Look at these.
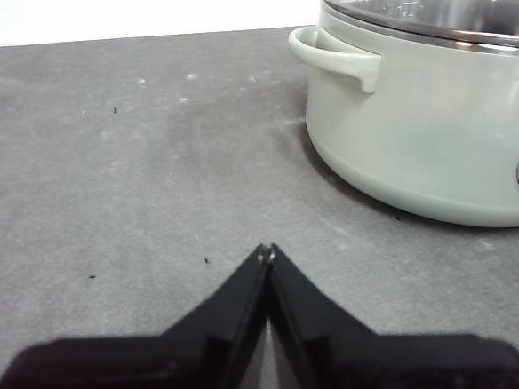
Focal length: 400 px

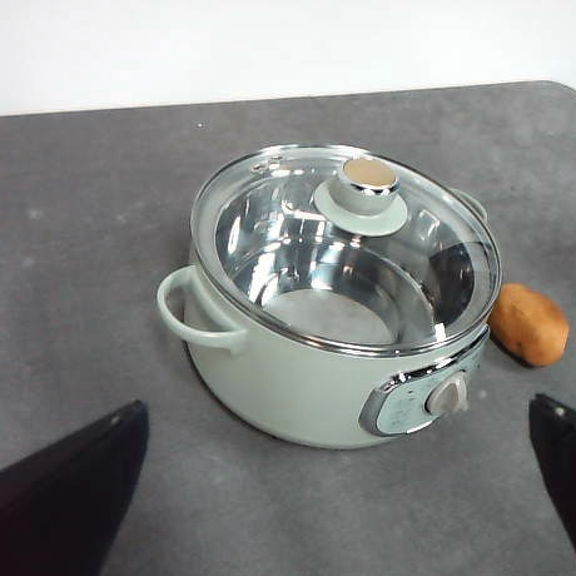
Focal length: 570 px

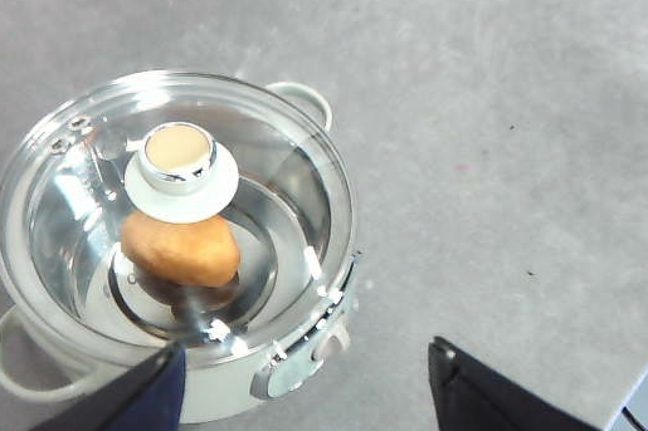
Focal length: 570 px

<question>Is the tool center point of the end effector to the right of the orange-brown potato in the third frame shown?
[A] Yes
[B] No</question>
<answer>[A]</answer>
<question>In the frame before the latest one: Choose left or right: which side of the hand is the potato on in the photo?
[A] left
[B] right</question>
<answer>[B]</answer>
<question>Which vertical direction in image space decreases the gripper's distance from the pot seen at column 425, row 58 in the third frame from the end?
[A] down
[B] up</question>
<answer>[B]</answer>
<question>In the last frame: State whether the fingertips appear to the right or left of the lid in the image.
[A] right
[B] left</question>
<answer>[A]</answer>
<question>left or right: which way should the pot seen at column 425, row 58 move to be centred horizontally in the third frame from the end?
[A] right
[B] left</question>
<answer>[B]</answer>
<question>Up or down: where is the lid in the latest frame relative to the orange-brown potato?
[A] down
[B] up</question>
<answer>[B]</answer>
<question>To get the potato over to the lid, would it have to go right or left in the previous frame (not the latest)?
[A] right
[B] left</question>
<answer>[B]</answer>
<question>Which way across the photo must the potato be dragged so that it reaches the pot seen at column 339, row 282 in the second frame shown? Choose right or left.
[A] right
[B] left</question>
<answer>[B]</answer>
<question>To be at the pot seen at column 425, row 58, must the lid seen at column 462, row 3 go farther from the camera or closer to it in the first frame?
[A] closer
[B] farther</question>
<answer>[A]</answer>
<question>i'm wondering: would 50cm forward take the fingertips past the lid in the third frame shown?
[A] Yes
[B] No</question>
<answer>[A]</answer>
